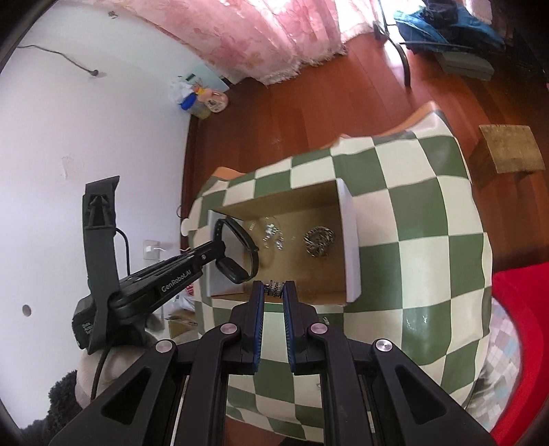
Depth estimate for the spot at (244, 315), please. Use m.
about 0.093 metres

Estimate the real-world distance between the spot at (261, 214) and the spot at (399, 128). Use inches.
about 12.6 inches

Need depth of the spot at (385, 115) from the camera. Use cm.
about 66.6 centimetres

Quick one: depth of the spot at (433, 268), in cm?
about 19.4 centimetres

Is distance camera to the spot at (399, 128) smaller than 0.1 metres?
no

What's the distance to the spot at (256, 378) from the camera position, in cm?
about 29.0 centimetres

